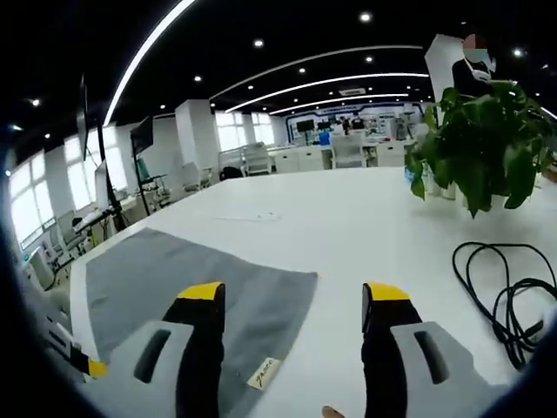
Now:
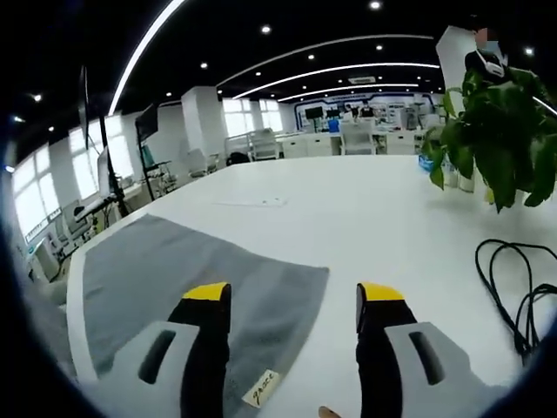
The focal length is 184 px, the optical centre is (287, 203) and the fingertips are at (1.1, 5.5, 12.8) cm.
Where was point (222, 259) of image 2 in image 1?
[223, 270]
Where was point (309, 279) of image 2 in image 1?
[300, 283]
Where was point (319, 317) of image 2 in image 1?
[308, 317]
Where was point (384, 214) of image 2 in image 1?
[368, 225]
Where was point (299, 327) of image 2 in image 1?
[292, 325]
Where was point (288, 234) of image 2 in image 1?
[281, 245]
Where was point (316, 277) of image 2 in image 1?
[305, 282]
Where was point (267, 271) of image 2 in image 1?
[264, 277]
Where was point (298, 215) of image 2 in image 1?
[289, 228]
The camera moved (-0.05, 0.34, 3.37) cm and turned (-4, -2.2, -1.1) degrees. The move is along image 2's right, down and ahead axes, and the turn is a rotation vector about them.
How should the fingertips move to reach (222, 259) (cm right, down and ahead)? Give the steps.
In image 1: (223, 270)
Lens distortion: small
Corrected for the turn = (223, 270) rotated by (4, 2.2, 1.1) degrees = (231, 254)
Parallax in x = 231 - 222 = 9 px, too small to triangulate
Depth by eye ≈ 27.7 cm
Right of the camera ≈ -10.7 cm
Down from the camera ≈ 9.3 cm
From the fingertips = (right, down, depth) - fingertips = (-10.7, 9.3, 27.7) - (1.1, 5.5, 12.8) = (-11.8, 3.8, 14.9) cm
Between the fingers? no
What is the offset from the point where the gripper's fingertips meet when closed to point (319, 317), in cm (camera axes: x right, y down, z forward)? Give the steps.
In image 1: (308, 317)
Lens distortion: large, but it has little effect on this depth
Corrected for the turn = (308, 317) rotated by (4, 2.2, 1.1) degrees = (312, 301)
Parallax in y = 301 - 317 = -16 px
Pixels from centre = 301 - 203 = 98 px
Depth = (focal length × move down - pixels from centre × move ahead) / parallax = (184 × 0.34 - 98 × 3.37) / (-16) = (62.56 - 330.26) / (-16) = -267.7 / (-16) = 16.7 cm
Right of the camera ≈ 3.4 cm
Down from the camera ≈ 12.2 cm
From the fingertips = (right, down, depth) - fingertips = (3.4, 12.2, 16.7) - (1.1, 5.5, 12.8) = (2.3, 6.7, 3.9) cm
Between the fingers? no
